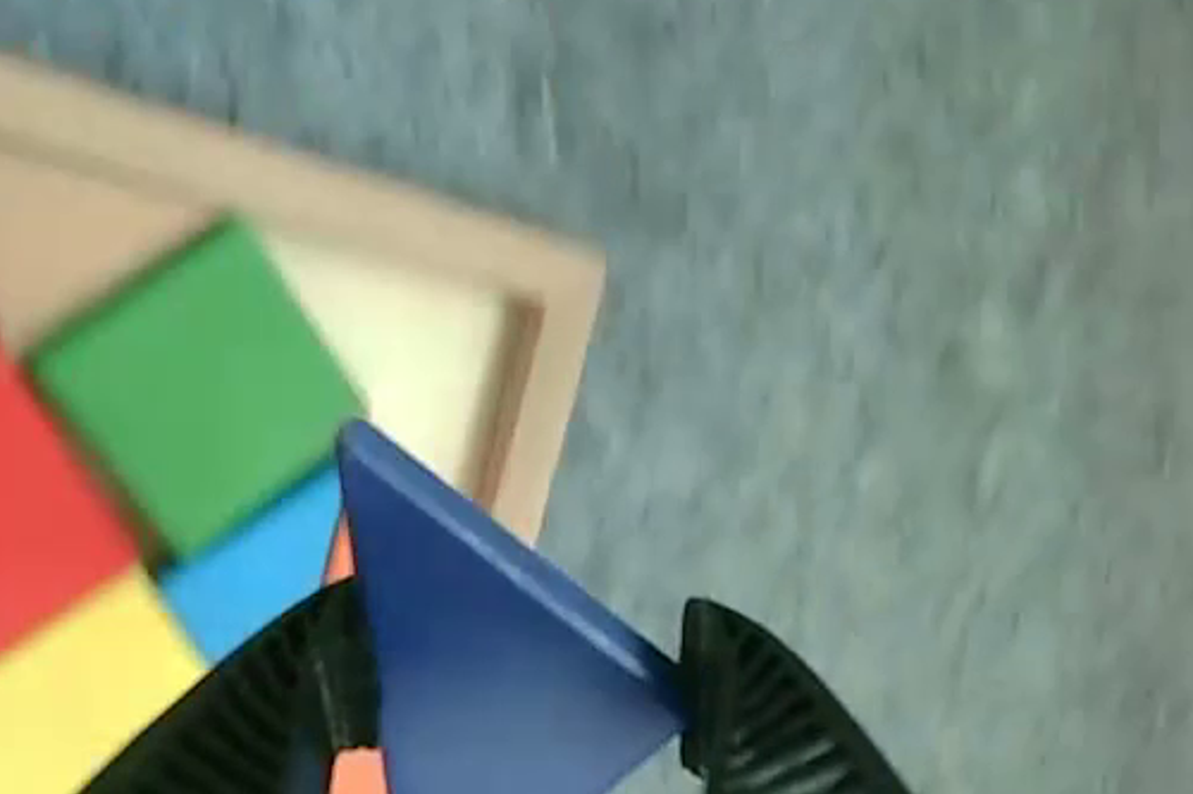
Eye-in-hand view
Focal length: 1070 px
Edge to edge, the green square located at (194,380) spans 3.5 centimetres.
The depth of the green square located at (194,380) is 15.5 centimetres.
